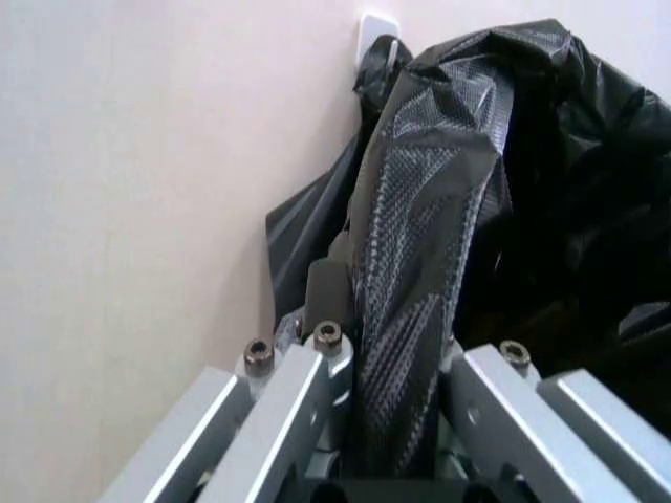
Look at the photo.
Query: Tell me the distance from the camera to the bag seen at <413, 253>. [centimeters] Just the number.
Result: 9.4
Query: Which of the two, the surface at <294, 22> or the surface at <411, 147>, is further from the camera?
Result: surface at <294, 22>
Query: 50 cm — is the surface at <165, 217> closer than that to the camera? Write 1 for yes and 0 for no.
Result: 1
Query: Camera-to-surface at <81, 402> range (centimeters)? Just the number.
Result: 32.1
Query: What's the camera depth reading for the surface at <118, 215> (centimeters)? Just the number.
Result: 31.2
